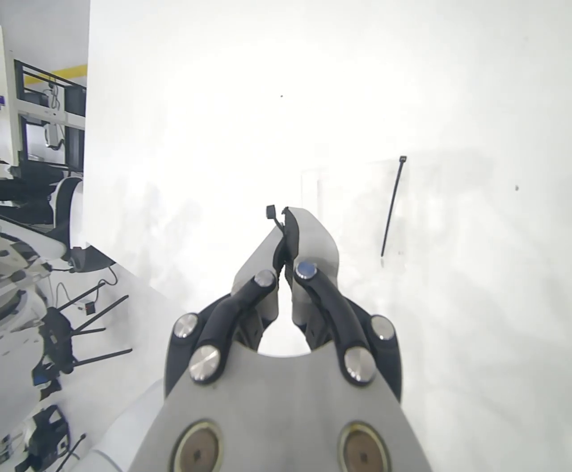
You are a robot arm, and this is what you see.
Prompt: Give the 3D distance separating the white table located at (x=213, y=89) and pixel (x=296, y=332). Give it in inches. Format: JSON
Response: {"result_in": 14.4}

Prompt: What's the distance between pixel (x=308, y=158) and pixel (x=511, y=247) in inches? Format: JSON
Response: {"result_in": 8.1}

